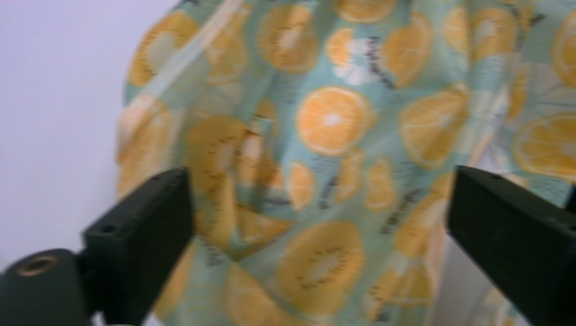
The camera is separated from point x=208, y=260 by 12.7 centimetres.
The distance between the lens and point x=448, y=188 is 14.2 centimetres.
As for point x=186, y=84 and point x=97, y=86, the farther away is point x=97, y=86.
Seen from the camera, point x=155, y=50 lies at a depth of 14.9 centimetres.
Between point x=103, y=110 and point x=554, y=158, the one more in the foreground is point x=554, y=158.
